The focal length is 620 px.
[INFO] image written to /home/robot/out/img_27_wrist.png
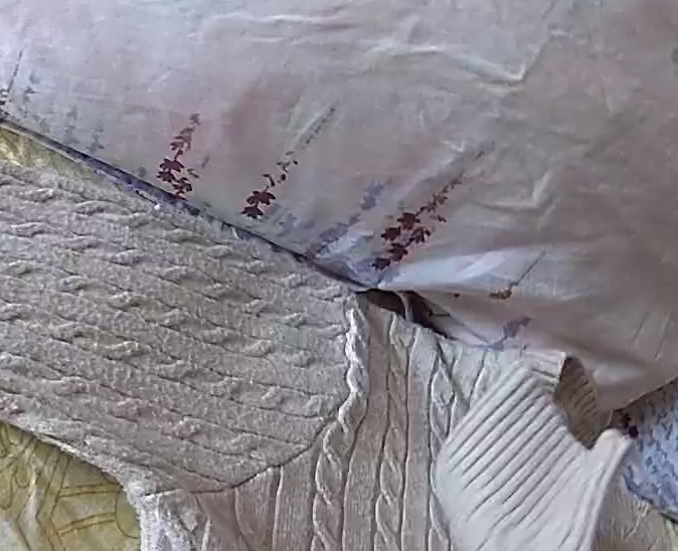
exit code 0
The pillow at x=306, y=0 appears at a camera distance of 20.6 centimetres.
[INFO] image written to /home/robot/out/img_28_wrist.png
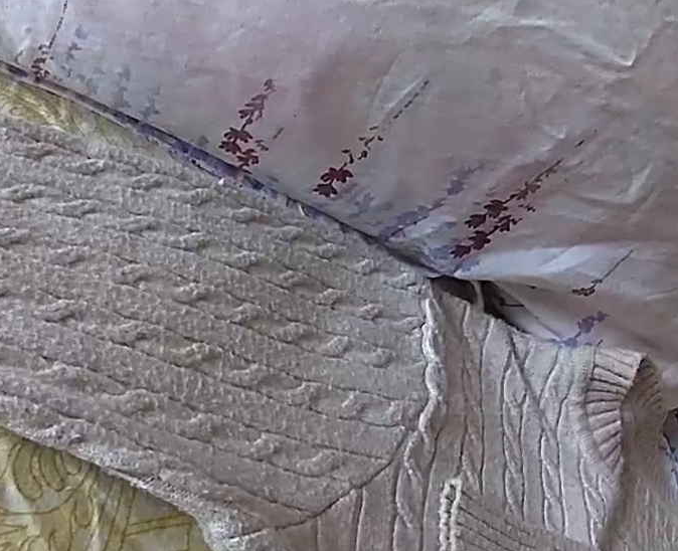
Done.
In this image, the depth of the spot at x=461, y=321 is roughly 28.1 centimetres.
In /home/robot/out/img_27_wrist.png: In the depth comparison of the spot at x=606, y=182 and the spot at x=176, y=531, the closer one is the spot at x=176, y=531.
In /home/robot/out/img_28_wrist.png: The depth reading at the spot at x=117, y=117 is 23.8 centimetres.
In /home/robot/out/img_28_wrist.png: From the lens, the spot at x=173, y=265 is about 18.9 centimetres away.
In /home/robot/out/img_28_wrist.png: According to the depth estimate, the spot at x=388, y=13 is 18.5 centimetres from the camera.
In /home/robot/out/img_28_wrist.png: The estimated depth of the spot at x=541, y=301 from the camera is 28.4 centimetres.
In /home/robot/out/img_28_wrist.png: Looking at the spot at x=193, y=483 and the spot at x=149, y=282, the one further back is the spot at x=149, y=282.
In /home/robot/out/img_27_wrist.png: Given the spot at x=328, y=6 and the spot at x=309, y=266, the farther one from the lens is the spot at x=309, y=266.
